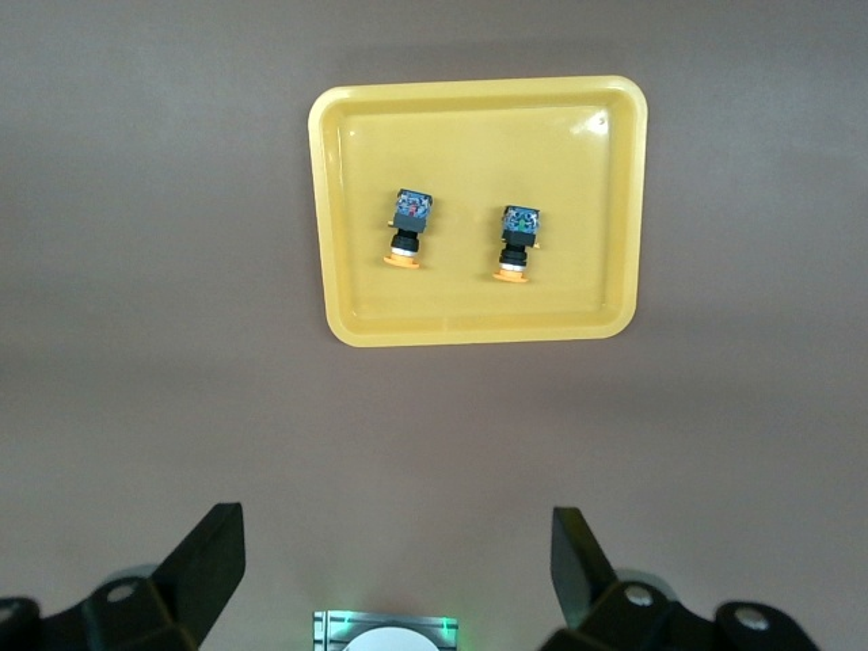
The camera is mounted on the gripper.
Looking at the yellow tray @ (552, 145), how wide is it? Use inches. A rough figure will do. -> Around 13 inches across.
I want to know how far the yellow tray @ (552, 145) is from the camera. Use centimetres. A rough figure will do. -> Roughly 55 centimetres from the viewpoint.
